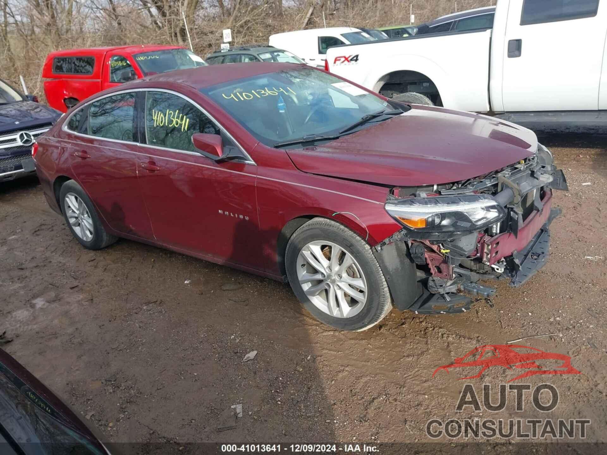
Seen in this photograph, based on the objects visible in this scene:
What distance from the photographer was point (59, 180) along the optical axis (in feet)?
17.8

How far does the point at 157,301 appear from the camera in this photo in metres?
4.38

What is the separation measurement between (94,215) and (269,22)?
21.6 meters

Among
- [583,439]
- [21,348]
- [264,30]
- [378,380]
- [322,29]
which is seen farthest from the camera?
[264,30]

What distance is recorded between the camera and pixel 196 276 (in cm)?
471

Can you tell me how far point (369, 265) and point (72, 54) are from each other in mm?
10580

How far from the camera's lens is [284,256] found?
373 cm

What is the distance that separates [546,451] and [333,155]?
207cm

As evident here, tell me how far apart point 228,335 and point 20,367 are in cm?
172

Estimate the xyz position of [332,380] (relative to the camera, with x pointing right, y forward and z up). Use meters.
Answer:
(0.18, 3.19, -0.95)

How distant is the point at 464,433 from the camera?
2713mm

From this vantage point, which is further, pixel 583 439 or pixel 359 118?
pixel 359 118

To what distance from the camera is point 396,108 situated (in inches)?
184

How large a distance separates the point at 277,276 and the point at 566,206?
3.24m

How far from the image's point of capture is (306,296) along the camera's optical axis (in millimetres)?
3672

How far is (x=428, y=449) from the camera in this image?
8.65 feet

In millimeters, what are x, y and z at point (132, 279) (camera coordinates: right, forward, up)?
(-1594, 4816, -488)

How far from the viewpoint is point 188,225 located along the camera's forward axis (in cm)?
423

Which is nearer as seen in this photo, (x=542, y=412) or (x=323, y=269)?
(x=542, y=412)

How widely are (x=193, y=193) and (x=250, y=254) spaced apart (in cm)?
66

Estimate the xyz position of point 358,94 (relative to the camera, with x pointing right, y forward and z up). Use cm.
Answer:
(51, 474, 122)

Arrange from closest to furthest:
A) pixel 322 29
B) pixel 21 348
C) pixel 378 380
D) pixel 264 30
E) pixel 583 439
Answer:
pixel 583 439 → pixel 378 380 → pixel 21 348 → pixel 322 29 → pixel 264 30

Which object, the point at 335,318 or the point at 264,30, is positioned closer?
the point at 335,318
